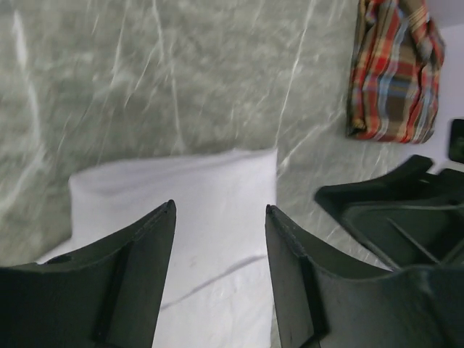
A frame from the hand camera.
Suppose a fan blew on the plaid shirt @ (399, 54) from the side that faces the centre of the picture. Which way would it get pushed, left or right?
Right.

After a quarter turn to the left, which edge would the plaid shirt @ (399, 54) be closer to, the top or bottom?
Top.

